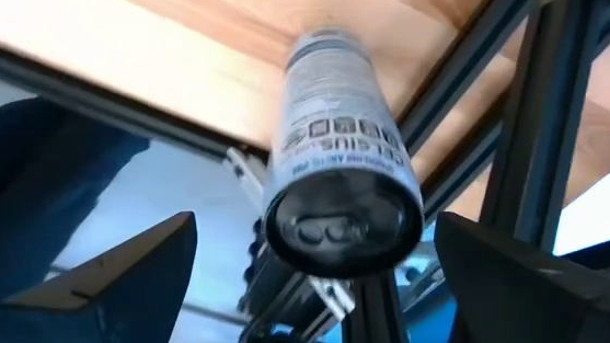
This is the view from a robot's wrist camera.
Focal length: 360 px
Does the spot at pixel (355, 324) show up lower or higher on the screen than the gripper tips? Lower.
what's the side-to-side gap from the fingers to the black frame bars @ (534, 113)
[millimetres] 91 millimetres right.
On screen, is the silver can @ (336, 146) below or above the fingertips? Above.
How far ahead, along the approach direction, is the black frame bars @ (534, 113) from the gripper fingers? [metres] 0.048 metres.
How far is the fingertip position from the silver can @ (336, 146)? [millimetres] 32 millimetres.
